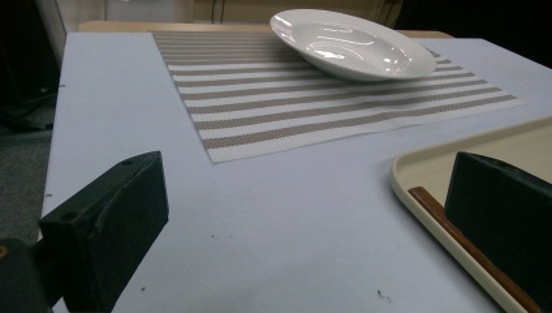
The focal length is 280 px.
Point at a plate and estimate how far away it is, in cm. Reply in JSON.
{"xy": [354, 44], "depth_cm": 41.4}
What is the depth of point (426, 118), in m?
0.308
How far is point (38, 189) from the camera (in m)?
0.906
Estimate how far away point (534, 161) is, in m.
0.275
